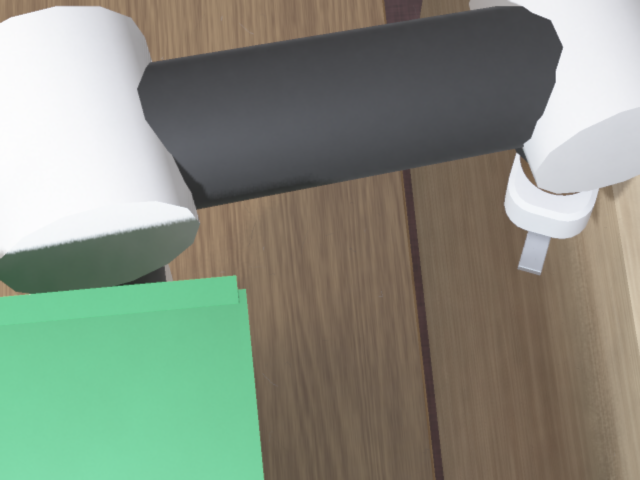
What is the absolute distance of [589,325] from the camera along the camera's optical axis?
112.1cm

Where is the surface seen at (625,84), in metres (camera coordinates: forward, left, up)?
(0.756, -0.149, 0.076)

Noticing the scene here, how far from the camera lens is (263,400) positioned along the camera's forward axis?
1.123 meters

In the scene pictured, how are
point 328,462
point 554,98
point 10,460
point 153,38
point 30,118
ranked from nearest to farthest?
point 10,460 < point 30,118 < point 554,98 < point 328,462 < point 153,38

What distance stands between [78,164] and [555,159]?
0.245 meters

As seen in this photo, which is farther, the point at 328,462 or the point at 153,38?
the point at 153,38

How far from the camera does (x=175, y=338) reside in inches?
25.21

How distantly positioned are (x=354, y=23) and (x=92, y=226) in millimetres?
594

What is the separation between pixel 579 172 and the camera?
80.7cm

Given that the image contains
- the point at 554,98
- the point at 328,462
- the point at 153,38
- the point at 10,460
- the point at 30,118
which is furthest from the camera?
the point at 153,38

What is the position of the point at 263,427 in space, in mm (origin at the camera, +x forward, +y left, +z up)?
(1116, 41, -135)

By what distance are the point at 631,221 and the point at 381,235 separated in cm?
22.3

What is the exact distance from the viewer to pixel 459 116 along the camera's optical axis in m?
0.757

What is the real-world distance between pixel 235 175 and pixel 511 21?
0.162 meters

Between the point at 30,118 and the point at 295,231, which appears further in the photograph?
the point at 295,231

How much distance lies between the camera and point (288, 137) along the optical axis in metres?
0.730

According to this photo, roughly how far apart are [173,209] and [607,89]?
22.1 centimetres

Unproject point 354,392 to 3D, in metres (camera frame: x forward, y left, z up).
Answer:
(1.127, -0.025, -0.111)

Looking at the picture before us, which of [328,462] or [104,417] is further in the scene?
[328,462]

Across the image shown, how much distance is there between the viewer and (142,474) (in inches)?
24.34

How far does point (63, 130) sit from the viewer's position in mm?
688

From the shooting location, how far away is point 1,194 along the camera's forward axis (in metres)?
0.693

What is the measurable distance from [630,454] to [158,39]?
497 millimetres
